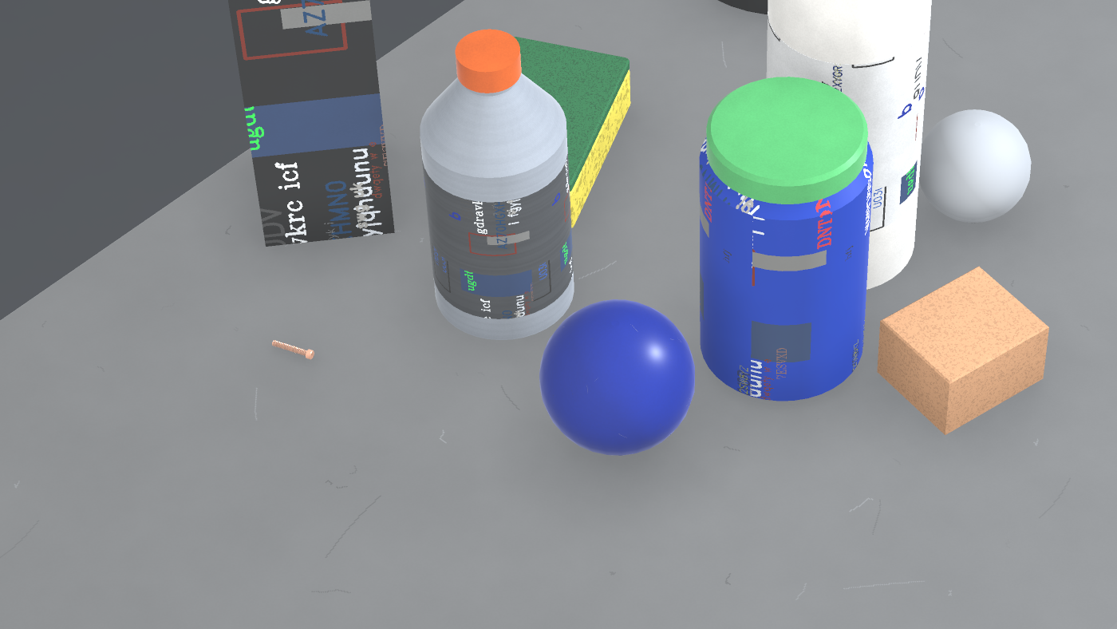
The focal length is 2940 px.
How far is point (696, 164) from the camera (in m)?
1.53
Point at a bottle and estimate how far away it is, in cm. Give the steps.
Location: (498, 195)
Edge pixels: (425, 189), (569, 180)
Size in the image = sqrt((569 - 425)^2 + (189 - 180)^2) = 144 px
Actual size ≈ 6.8 cm
Depth = focal length * actual size / size in the image = 2940 * 6.8 / 144 = 138.8 cm
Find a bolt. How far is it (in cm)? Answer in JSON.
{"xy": [294, 349], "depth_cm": 144.1}
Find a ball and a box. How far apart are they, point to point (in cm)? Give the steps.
Ball: pixel (617, 377), depth ≈ 133.8 cm
Box: pixel (962, 350), depth ≈ 137.8 cm
Gap in the image plane ≈ 16.3 cm
Depth gap = 137.8 - 133.8 = 4.0 cm
Straight-line distance = sqrt(gap in the image plane^2 + depth gap^2) = sqrt(16.3^2 + 4.0^2) = 16.8 cm
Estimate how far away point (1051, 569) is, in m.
1.33
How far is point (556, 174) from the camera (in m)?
1.39
